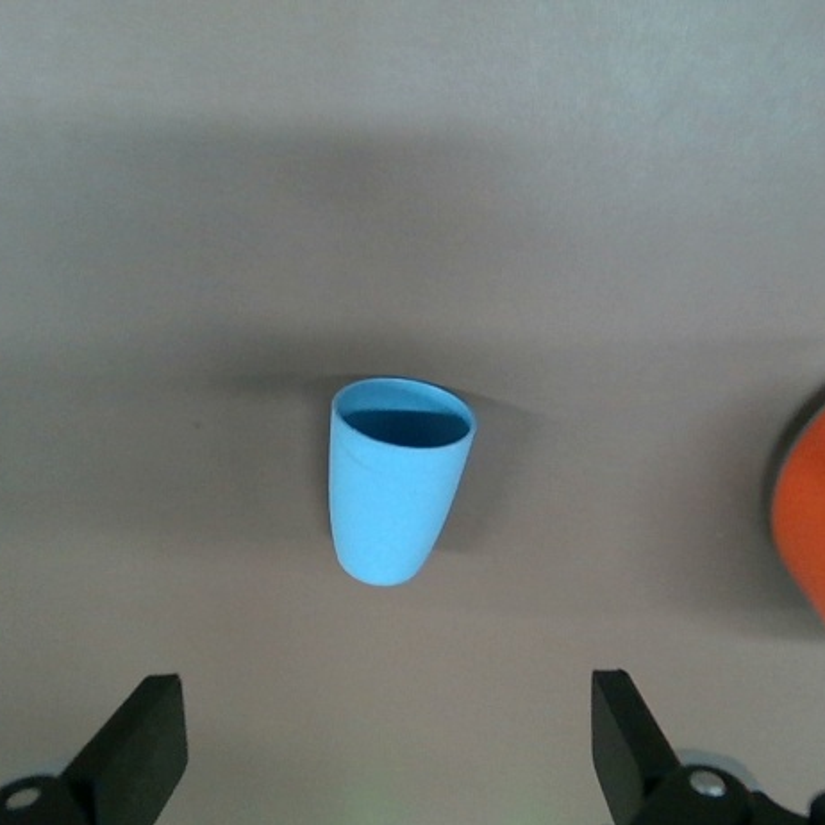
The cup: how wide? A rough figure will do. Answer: 0.07 m
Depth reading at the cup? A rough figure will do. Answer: 0.36 m
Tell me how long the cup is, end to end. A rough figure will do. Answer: 0.12 m
